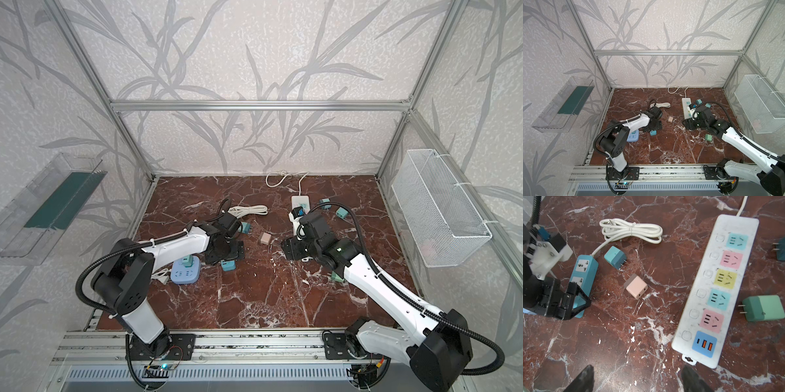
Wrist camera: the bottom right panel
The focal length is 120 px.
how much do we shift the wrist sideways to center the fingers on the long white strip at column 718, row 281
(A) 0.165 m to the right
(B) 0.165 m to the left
A
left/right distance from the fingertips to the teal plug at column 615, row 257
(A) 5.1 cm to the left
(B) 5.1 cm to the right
A
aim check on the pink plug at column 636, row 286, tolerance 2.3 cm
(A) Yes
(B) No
A
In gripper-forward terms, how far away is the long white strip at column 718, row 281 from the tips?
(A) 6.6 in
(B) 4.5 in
A
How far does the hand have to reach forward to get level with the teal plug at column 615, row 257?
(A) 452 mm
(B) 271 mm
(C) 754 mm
B
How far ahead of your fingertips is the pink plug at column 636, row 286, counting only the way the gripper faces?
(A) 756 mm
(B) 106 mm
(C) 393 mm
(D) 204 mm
D
